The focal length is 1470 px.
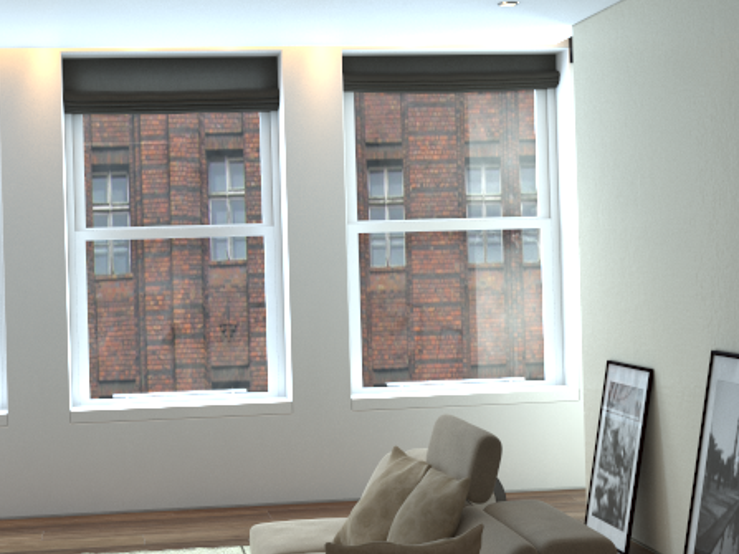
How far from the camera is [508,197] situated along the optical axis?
406 inches

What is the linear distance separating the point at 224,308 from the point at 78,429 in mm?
1274

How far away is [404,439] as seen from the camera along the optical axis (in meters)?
9.83

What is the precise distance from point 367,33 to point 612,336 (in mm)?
2389

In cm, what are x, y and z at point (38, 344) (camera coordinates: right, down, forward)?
(-213, 44, 941)

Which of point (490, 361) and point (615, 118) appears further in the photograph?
point (490, 361)

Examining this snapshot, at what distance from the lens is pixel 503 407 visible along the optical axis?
9.94m

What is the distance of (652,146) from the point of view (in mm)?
7731

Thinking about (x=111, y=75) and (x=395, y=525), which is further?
(x=111, y=75)

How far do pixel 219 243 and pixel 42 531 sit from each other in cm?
226

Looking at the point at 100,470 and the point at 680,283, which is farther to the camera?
the point at 100,470

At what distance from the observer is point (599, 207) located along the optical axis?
8598 millimetres

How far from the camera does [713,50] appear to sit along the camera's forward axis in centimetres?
691

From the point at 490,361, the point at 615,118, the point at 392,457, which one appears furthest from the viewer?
the point at 490,361

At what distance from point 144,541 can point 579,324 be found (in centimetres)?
334

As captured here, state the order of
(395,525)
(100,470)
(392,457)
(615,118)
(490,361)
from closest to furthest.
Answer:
1. (395,525)
2. (392,457)
3. (615,118)
4. (100,470)
5. (490,361)

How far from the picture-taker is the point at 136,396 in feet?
32.1

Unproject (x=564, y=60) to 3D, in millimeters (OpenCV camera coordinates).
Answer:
(1339, -1489, 10084)

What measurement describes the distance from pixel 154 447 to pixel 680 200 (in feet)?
13.0

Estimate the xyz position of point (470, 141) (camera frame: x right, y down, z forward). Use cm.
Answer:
(70, -95, 1026)

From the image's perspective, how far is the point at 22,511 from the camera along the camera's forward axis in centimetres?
940

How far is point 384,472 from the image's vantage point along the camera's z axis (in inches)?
246

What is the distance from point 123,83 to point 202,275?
139cm
